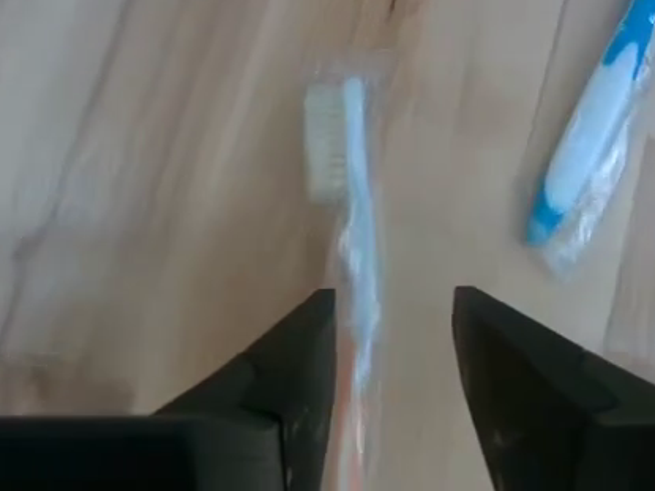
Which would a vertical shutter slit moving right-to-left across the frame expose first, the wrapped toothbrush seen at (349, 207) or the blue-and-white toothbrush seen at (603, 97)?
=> The blue-and-white toothbrush.
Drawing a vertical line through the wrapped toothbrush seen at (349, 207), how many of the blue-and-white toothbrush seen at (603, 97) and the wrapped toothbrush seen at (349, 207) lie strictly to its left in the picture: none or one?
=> None.
